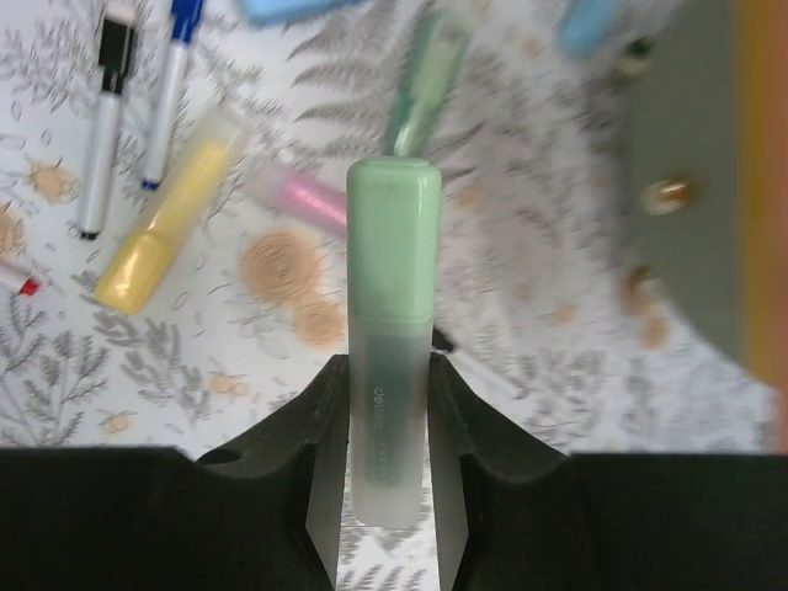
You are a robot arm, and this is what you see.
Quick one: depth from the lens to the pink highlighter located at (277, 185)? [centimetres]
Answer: 26.4 centimetres
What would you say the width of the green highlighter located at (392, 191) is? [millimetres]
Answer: 22 millimetres
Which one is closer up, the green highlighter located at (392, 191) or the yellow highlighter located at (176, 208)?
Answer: the green highlighter
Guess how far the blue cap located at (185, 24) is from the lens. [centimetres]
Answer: 22.6 centimetres
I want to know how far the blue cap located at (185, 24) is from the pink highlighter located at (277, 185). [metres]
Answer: 0.085 metres
